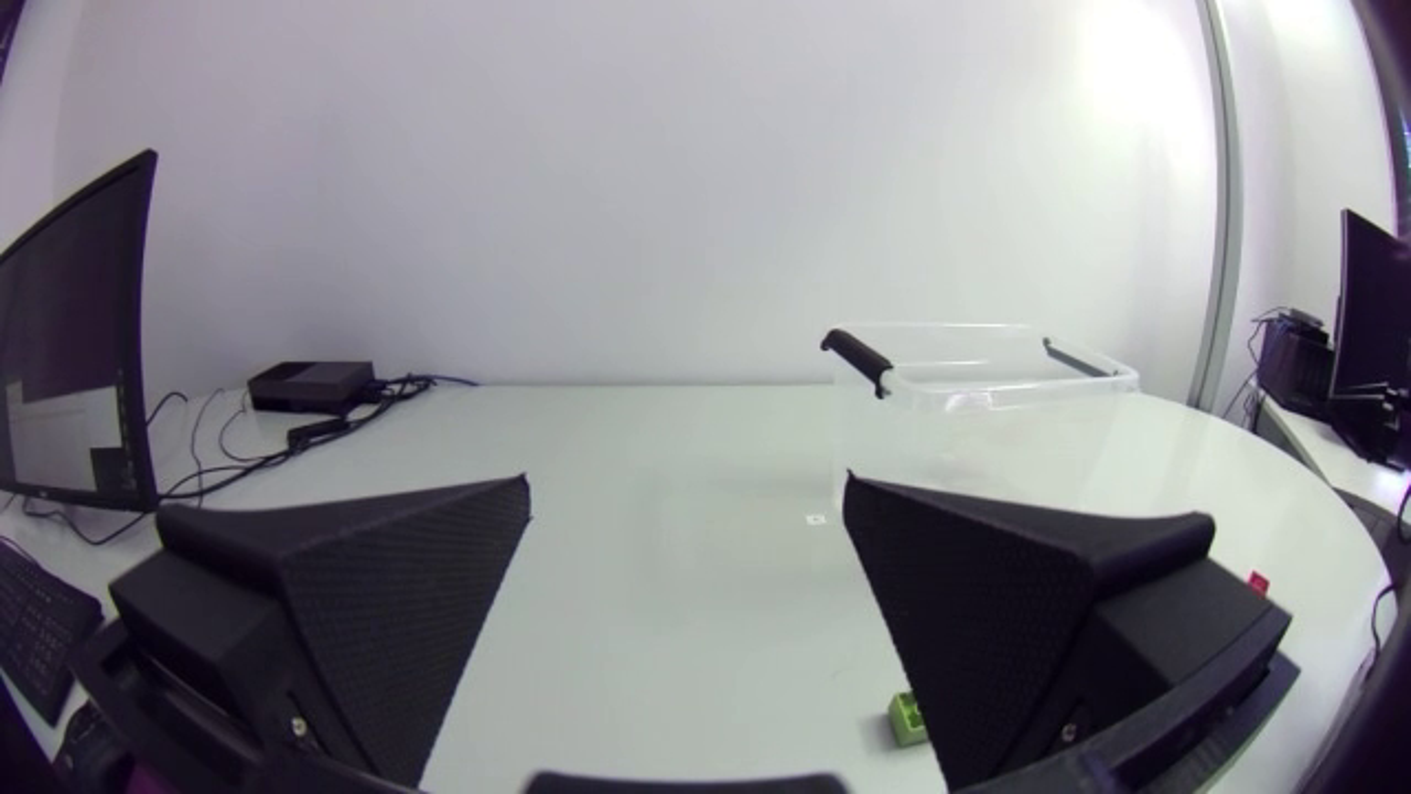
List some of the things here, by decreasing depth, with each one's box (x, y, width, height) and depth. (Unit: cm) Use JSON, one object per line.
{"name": "clear plastic bin", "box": [822, 324, 318, 183], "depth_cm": 29.0}
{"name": "green block", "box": [888, 693, 40, 55], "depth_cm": 21.4}

